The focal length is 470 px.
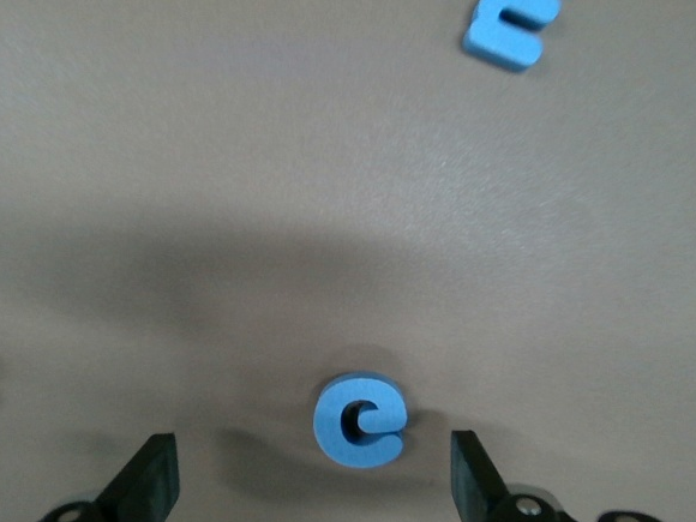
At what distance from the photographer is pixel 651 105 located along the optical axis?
159mm

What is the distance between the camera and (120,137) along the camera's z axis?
158 millimetres

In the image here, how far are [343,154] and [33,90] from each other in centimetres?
10.7

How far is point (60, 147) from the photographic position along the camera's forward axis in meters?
0.158

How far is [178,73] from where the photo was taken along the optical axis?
0.157 m

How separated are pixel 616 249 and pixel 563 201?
2.5cm

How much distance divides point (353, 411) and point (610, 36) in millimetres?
155

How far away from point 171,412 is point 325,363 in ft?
0.190

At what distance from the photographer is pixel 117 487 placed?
4.52 inches

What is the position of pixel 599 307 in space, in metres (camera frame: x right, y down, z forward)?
(0.088, 0.016, 0.162)

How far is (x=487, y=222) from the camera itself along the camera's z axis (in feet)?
0.525

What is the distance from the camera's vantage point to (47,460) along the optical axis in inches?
6.42

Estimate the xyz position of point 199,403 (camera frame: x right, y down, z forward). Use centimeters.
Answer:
(-5.2, 5.1, 16.2)

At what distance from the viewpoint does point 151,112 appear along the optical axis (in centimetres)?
15.7

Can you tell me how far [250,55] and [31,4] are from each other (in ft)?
0.245

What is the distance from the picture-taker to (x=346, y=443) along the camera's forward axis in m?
0.156

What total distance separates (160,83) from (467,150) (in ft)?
0.349

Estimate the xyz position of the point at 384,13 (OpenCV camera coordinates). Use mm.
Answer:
(12, -83, 156)
